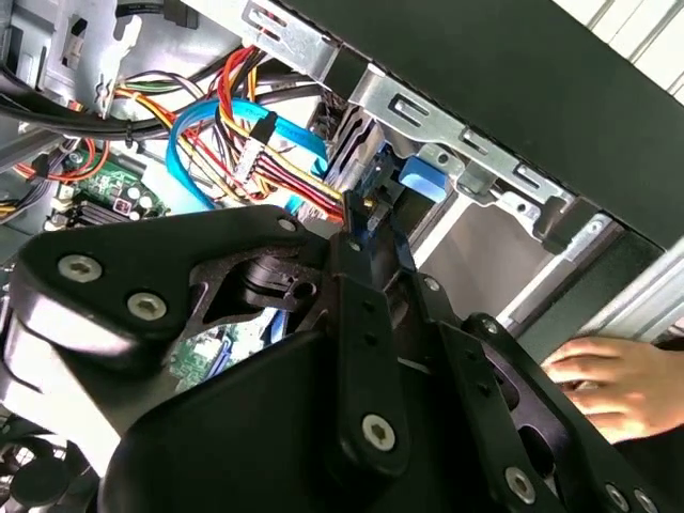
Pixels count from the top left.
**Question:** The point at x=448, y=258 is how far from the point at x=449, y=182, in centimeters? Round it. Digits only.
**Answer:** 13

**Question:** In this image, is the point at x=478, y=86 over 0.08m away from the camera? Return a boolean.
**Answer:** True

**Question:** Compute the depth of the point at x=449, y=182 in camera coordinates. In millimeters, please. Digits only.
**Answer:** 149

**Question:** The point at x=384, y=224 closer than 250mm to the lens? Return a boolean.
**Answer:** True

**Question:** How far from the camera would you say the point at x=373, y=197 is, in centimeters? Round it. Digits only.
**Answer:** 15

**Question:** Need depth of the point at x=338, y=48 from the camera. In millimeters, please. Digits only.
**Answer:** 116

